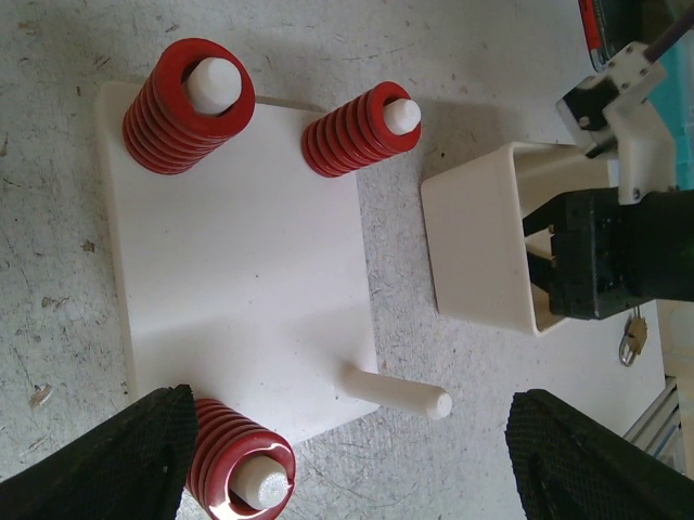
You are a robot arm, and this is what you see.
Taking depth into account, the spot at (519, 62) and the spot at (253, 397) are 372 mm apart.
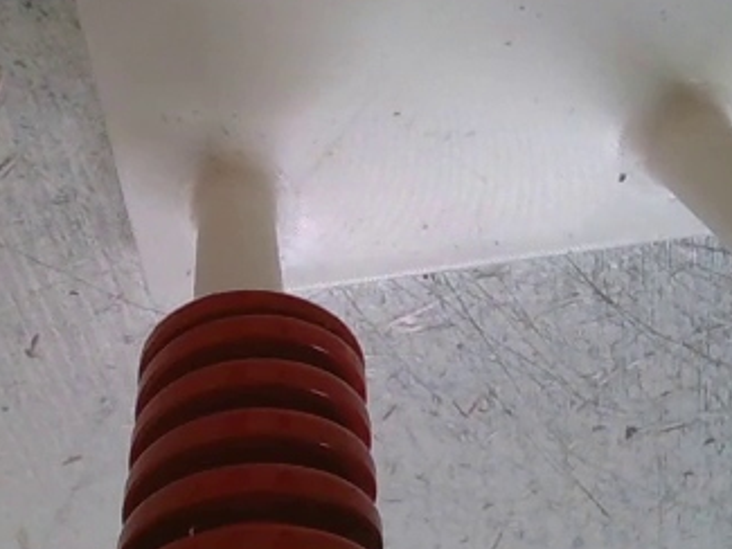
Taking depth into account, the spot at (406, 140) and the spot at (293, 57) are 26 mm apart.
